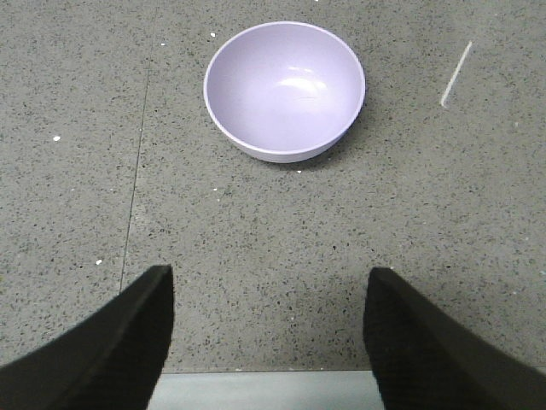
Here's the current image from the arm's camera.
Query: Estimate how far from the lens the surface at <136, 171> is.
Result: It's 15.1 inches away.
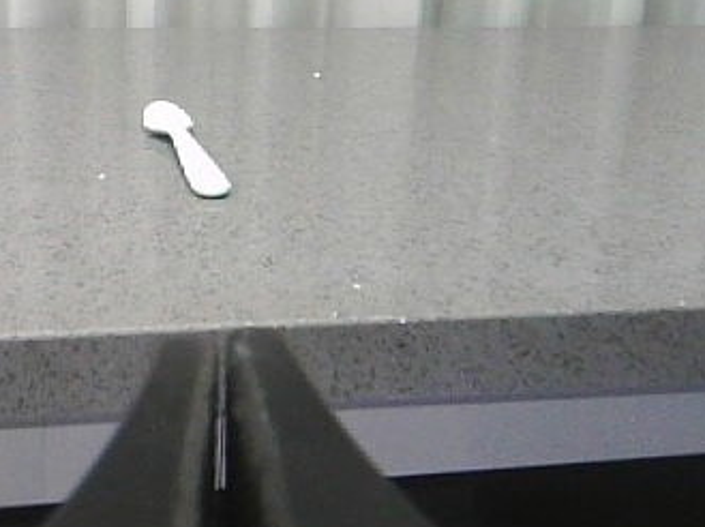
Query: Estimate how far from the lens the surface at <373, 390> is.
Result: It's 18.4 inches away.
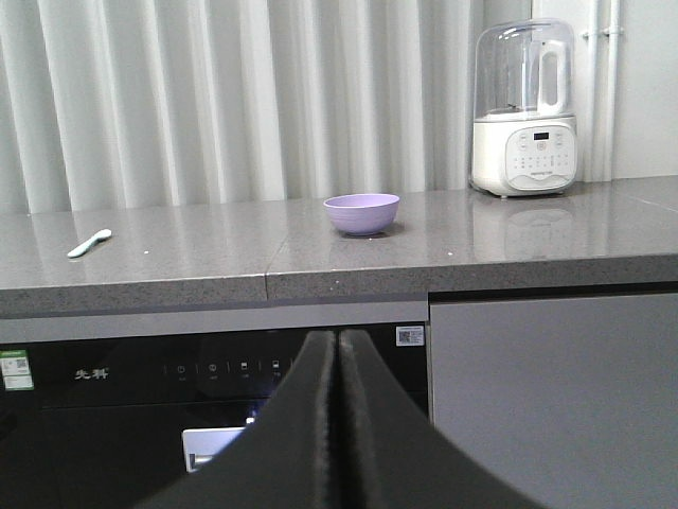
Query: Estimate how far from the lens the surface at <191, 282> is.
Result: It's 28.6 inches away.
